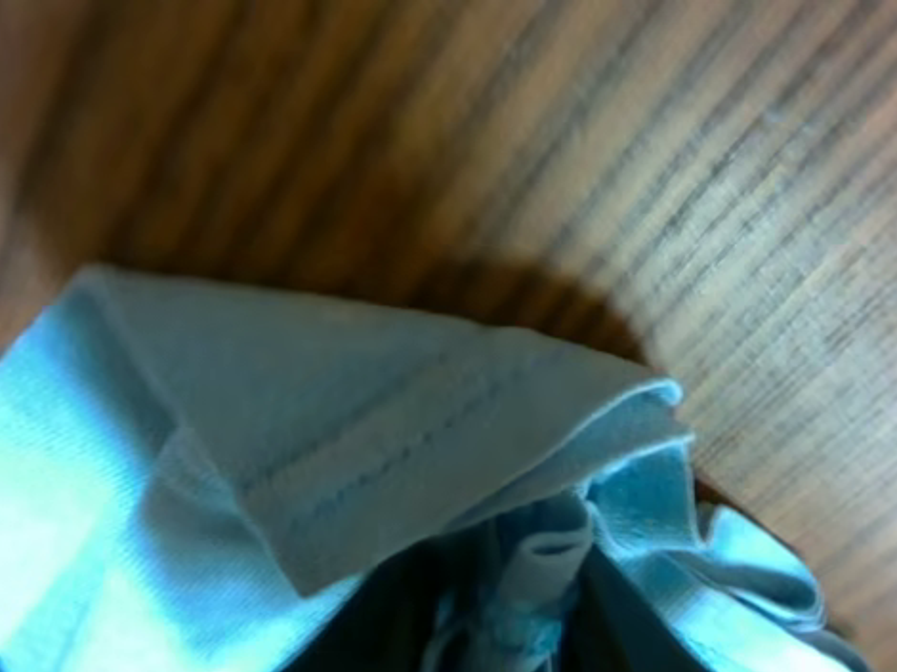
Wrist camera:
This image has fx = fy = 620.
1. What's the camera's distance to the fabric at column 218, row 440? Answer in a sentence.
From where the picture was taken, the fabric at column 218, row 440 is about 7.1 centimeters away.
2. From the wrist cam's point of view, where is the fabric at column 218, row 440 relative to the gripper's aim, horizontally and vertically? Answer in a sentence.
For the TCP to aim directly at the fabric at column 218, row 440, the required in-plane correction is 3.2 centimeters to the left and 3.1 centimeters up.
